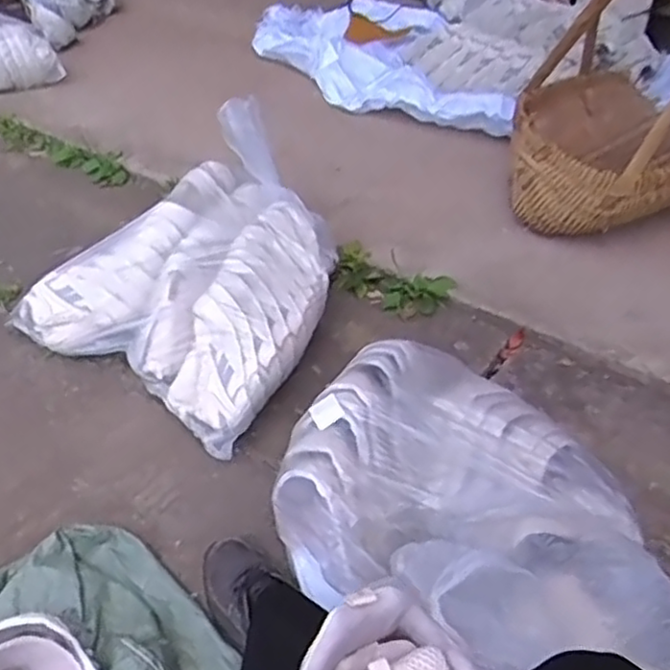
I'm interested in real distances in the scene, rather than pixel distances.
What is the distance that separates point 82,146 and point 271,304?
0.969 m

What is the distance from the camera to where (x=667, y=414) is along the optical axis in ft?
3.691

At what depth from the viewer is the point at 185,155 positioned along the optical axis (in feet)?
6.067

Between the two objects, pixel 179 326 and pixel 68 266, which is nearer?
pixel 179 326

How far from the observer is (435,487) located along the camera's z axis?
910mm

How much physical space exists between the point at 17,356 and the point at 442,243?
0.876 metres

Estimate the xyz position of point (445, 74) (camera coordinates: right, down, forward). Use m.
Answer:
(0.290, -0.676, 1.914)

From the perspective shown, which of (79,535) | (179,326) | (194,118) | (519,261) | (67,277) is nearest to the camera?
(79,535)

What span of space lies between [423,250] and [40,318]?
78.6 cm

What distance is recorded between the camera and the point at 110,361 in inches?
51.69

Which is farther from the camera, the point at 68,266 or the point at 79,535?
the point at 68,266

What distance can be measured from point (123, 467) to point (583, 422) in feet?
2.438

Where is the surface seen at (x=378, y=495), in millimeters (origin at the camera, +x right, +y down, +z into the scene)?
(56, 208, 908)

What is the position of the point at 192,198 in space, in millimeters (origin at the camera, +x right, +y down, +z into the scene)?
(-252, -240, 1287)

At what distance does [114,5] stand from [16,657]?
7.895 ft

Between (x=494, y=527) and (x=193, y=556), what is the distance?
0.431 meters

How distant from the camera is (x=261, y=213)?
1.255m

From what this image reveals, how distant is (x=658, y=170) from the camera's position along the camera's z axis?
1236mm

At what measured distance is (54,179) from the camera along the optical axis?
1.877 meters

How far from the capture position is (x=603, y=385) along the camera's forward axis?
1193 millimetres

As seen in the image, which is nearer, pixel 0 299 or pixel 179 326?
pixel 179 326

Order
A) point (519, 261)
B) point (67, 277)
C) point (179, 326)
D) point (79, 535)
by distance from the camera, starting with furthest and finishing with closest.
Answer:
point (519, 261) > point (67, 277) > point (179, 326) > point (79, 535)

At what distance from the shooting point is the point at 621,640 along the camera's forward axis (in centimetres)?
69.8
